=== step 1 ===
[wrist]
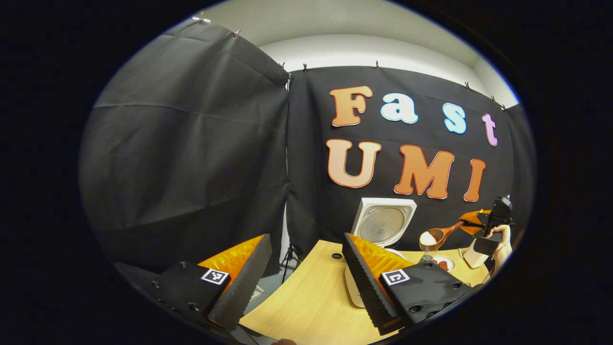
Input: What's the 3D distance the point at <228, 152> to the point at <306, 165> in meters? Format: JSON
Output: {"answer_m": 0.547}
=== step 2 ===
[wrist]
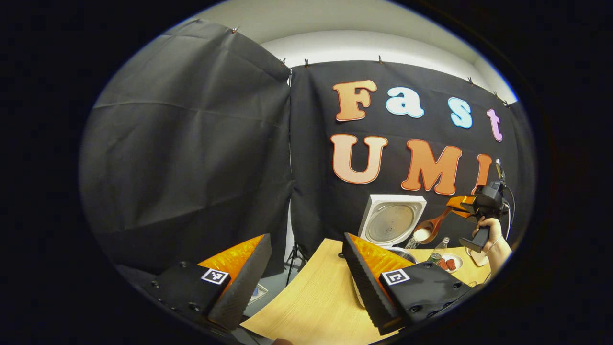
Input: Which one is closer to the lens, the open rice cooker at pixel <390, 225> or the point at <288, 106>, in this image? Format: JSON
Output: {"answer": "open rice cooker at pixel <390, 225>"}
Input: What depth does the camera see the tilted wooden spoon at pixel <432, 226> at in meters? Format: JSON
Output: {"answer_m": 0.308}
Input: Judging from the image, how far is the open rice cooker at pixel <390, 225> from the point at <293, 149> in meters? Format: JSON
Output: {"answer_m": 0.767}
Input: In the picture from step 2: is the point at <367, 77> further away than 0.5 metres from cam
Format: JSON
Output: {"answer": true}
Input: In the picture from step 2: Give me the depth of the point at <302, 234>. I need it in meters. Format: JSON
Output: {"answer_m": 1.058}
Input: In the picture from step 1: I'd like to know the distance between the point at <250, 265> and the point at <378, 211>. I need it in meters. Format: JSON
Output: {"answer_m": 0.478}
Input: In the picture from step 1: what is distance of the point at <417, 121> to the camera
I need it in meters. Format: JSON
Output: {"answer_m": 0.671}
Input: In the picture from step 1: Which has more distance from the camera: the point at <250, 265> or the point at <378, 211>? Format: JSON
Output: {"answer": "point at <378, 211>"}
